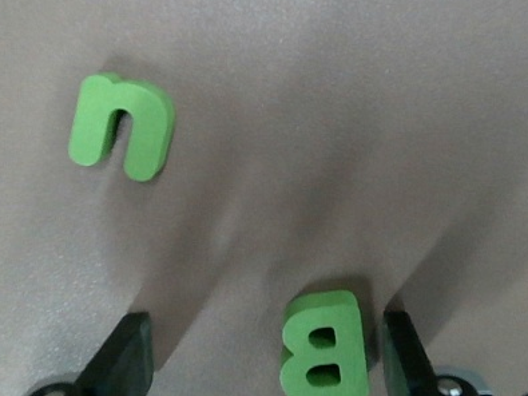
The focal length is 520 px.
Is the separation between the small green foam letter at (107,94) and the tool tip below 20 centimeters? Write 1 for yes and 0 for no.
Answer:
1
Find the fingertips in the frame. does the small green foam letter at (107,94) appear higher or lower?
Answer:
higher
